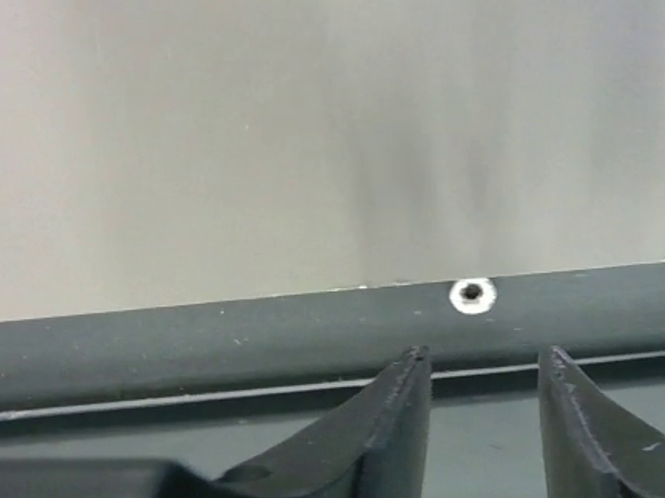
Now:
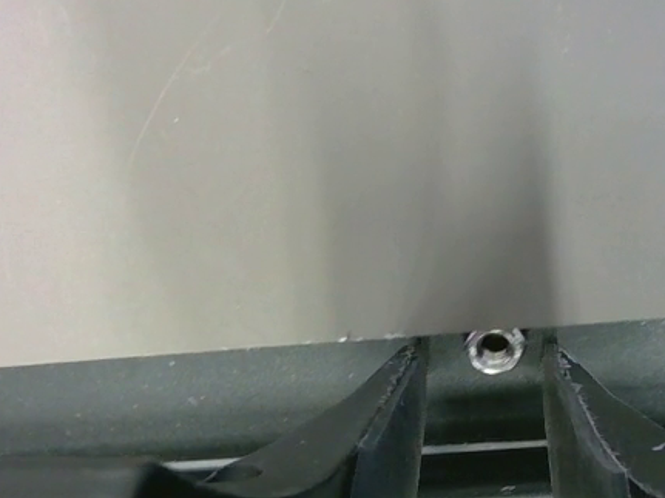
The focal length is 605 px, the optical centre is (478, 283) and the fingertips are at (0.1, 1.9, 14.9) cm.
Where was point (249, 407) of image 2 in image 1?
[282, 346]
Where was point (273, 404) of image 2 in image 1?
[302, 343]
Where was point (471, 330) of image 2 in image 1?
[455, 279]
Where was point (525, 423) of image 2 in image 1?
[497, 354]
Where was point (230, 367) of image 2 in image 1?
[269, 313]
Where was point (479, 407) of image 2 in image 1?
[460, 341]
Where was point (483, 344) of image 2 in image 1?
[464, 292]
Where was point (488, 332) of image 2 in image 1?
[468, 282]
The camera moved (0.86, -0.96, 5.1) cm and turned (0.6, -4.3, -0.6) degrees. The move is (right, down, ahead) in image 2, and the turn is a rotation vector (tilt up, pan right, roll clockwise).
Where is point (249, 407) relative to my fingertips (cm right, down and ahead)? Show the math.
In image 1: (282, 346)
Lens distortion: small
Corrected for the turn = (282, 346) rotated by (-0.6, 4.3, 0.6) degrees = (330, 349)
Disparity in x = 330 − 249 = 81 px
Pixels from centre = 330 − 478 = -148 px
Depth = (focal length × move right − pixels from centre × move ahead) ÷ disparity = (605 × 0.86 − (-148) × 5.1) ÷ 81 = (520.3 − (-754.8)) ÷ 81 = 1275.1 ÷ 81 = 15.7 cm
Right of the camera = (x − centre x) × depth ÷ focal length = (249 − 478) × 15.7 ÷ 605 = -5.9 cm
Down from the camera = (y − centre y) × depth ÷ focal length = (407 − 283) × 15.7 ÷ 605 = 3.2 cm
Offset = (right, down, depth) − fingertips = (-5.9, 3.2, 15.7) − (0.1, 1.9, 14.9) = (-6.0, 1.3, 0.8) cm
Would the fingertips close on that exact spot? no
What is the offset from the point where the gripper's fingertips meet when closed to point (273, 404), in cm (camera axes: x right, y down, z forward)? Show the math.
In image 1: (302, 343)
Lens distortion: small
Corrected for the turn = (302, 343) rotated by (-0.6, 4.3, 0.6) degrees = (349, 347)
Disparity in x = 349 − 273 = 76 px
Pixels from centre = 349 − 478 = -129 px
Depth = (focal length × move right − pixels from centre × move ahead) ÷ disparity = (605 × 0.86 − (-129) × 5.1) ÷ 76 = (520.3 − (-657.9)) ÷ 76 = 1178.2 ÷ 76 = 15.5 cm
Right of the camera = (x − centre x) × depth ÷ focal length = (273 − 478) × 15.5 ÷ 605 = -5.3 cm
Down from the camera = (y − centre y) × depth ÷ focal length = (404 − 283) × 15.5 ÷ 605 = 3.1 cm
Offset = (right, down, depth) − fingertips = (-5.3, 3.1, 15.5) − (0.1, 1.9, 14.9) = (-5.4, 1.2, 0.6) cm
Would the fingertips close on that exact spot? no
